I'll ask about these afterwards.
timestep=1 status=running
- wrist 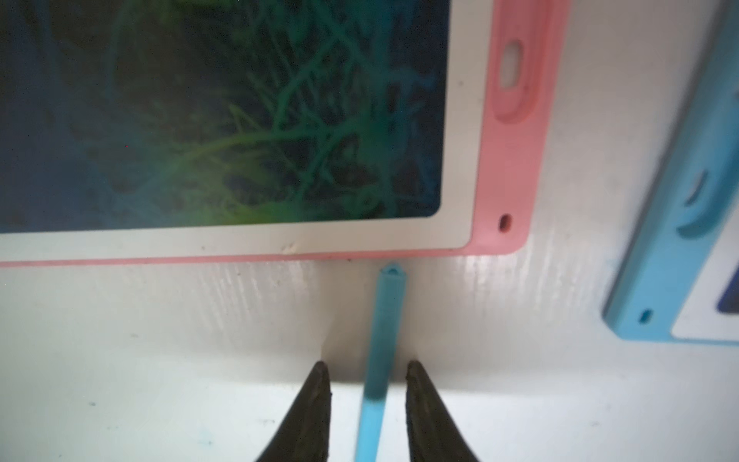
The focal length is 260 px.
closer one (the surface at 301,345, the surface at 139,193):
The surface at 139,193
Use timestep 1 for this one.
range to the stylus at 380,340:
8.7 cm
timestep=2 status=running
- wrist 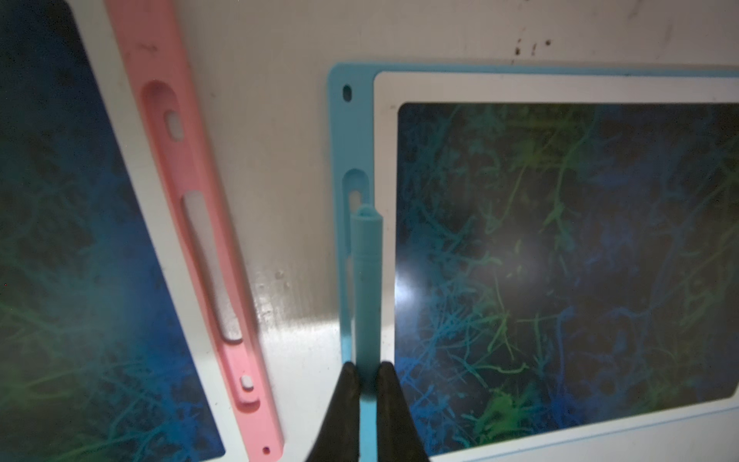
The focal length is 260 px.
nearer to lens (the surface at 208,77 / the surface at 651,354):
The surface at 208,77
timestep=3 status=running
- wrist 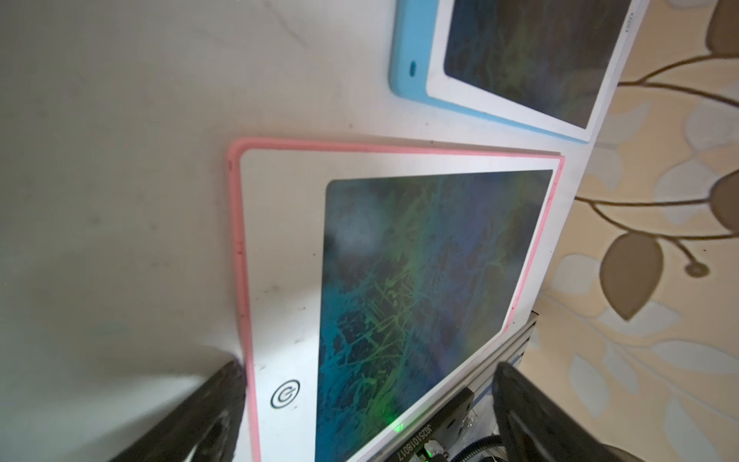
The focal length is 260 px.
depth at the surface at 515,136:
15.9 cm
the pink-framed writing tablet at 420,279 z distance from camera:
14.5 cm
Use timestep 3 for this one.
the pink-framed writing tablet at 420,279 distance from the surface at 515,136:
10.2 cm
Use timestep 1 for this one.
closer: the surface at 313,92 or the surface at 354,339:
The surface at 313,92
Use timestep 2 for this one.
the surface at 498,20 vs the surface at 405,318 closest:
The surface at 498,20
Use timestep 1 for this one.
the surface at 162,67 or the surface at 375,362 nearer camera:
The surface at 162,67
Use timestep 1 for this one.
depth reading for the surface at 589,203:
6.8 cm
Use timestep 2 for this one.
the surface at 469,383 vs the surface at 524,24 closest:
The surface at 524,24
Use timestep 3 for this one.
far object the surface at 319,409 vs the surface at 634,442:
The surface at 634,442
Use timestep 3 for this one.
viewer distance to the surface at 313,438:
13.4 cm
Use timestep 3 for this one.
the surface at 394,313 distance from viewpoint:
14.1 cm
